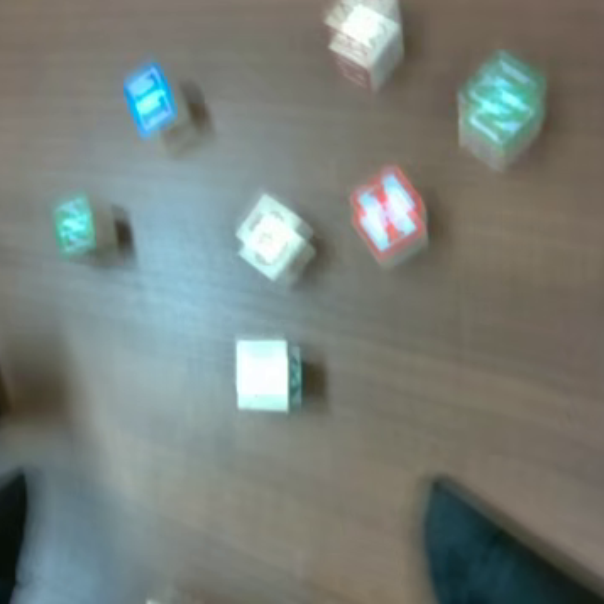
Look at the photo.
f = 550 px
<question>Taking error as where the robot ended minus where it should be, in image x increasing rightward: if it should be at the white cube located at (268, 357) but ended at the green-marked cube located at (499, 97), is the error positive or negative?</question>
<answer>positive</answer>
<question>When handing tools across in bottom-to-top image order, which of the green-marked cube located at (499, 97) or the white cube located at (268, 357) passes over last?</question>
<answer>the green-marked cube</answer>
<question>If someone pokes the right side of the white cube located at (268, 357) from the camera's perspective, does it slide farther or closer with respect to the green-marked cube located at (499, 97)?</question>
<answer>farther</answer>
